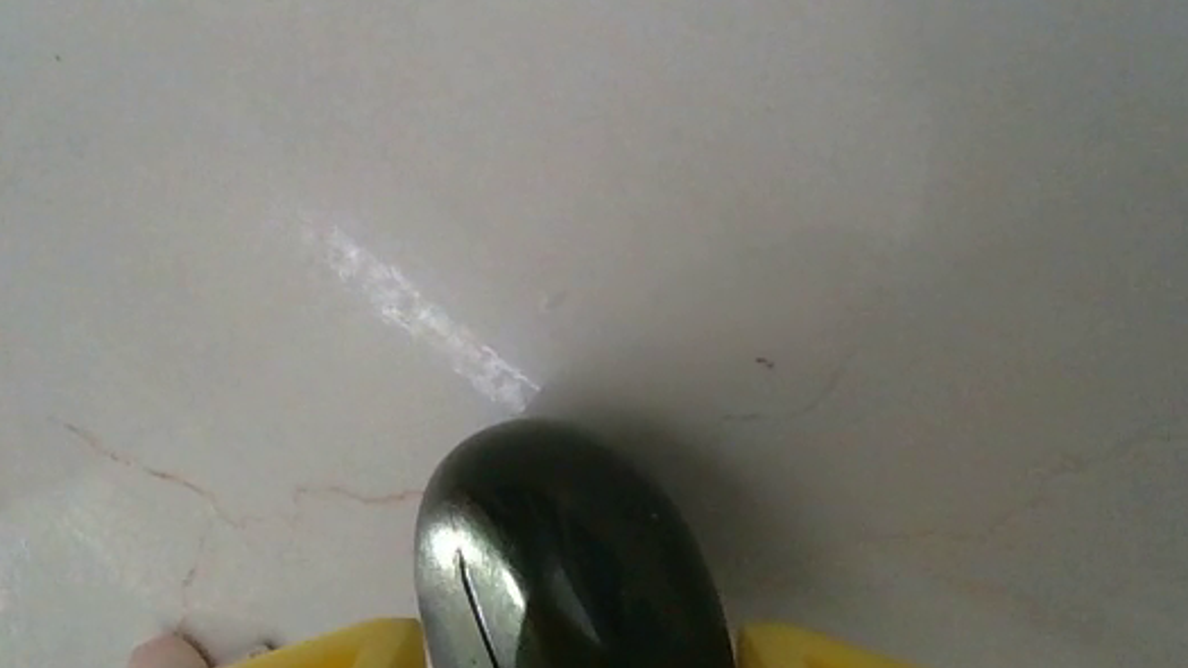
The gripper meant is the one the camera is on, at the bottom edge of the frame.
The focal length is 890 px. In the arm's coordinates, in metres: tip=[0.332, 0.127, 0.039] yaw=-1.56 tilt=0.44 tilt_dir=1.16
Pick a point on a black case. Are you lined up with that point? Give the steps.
Black case: at (573, 569)
Spot straight below the gripper: (580, 659)
Offset right in the image ≈ -0.001 m
Offset up in the image ≈ 0.011 m
Image right, in the arm's axes = (cos(yaw), sin(yaw)) = (cos(-1.56), sin(-1.56)) = (0.011, -1.000)
Image up, in the arm's axes = (-sin(yaw), cos(yaw)) = (1.000, 0.011)
Move = offset right × image right + offset up × image up = -0.001 × (0.011, -1.000) + 0.011 × (1.000, 0.011) = (0.011, 0.001) m
Target = tip + move = (0.332, 0.127) + (0.011, 0.001) = (0.343, 0.128) m
Distance to move = √(0.011² + 0.001²) = 0.011 m
Lined up (within 0.02 m)? 0.011 < 0.02, so yes
